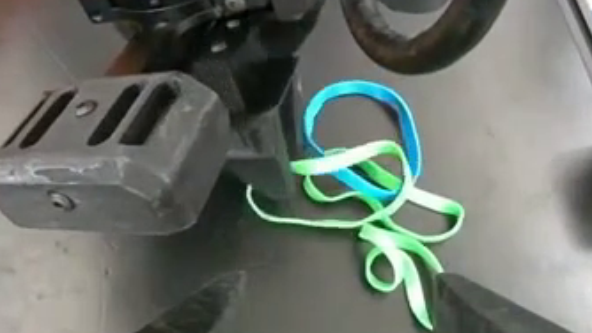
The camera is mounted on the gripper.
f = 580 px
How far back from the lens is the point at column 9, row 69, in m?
Looks like 0.252 m.

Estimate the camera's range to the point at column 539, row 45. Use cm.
Estimated at 31.9 cm.

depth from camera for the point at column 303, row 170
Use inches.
It's about 9.5 in away.

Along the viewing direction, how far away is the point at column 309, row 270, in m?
I'd estimate 0.235 m.

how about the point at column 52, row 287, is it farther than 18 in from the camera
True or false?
False

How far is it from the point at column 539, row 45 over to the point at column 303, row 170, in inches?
6.5 in

